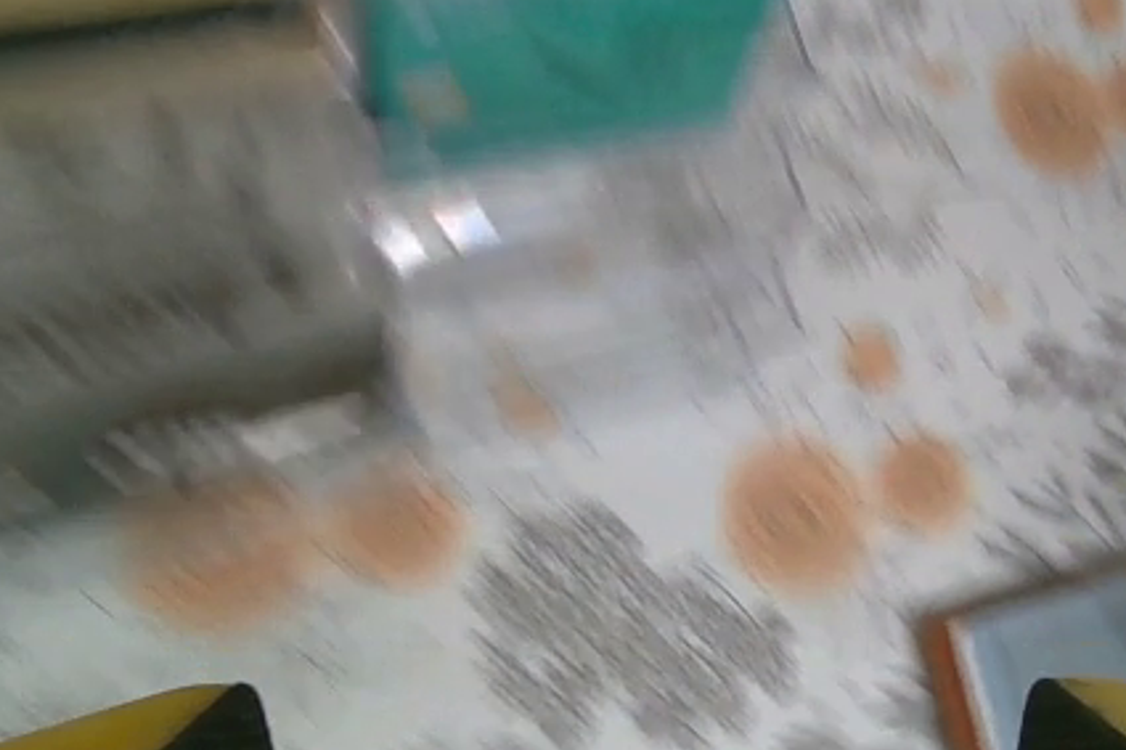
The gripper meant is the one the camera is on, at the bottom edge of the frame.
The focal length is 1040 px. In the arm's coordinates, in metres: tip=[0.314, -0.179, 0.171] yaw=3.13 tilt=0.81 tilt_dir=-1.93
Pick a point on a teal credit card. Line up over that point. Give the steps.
Teal credit card: pixel (504, 51)
Going straight down, the gripper lands at: (409, 696)
Gap right in the image ≈ 0.003 m
Gap up in the image ≈ 0.121 m
Image right, in the arm's axes = (cos(yaw), sin(yaw)) = (cos(3.13), sin(3.13)) = (-1.000, 0.012)
Image up, in the arm's axes = (-sin(yaw), cos(yaw)) = (-0.012, -1.000)
Move = gap right * image right + gap up * image up = 0.003 * (-1.000, 0.012) + 0.121 * (-0.012, -1.000) = (-0.004, -0.121) m
Target = tip + move = (0.314, -0.179) + (-0.004, -0.121) = (0.310, -0.300) m
Distance to move = sqrt((-0.004)^2 + (-0.121)^2) = 0.121 m
Lined up already (within 0.02 m)? 0.121 >= 0.02, so no
